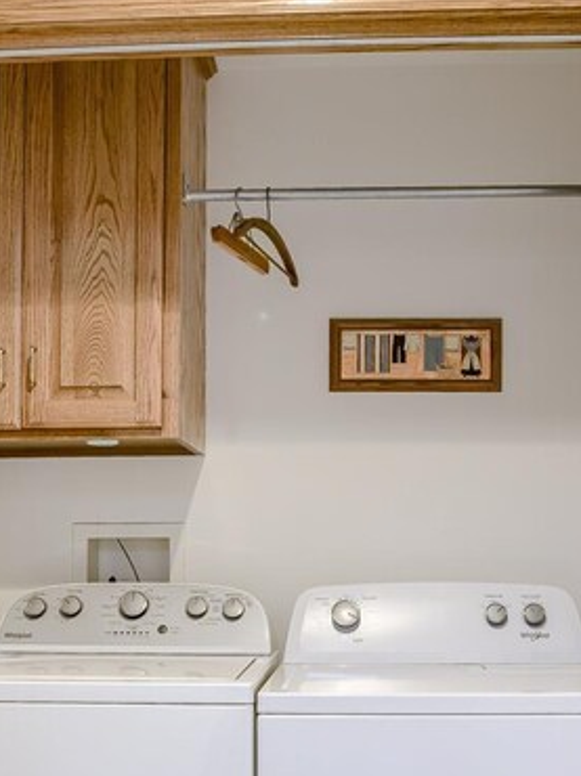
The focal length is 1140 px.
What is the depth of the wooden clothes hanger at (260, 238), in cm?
255.5
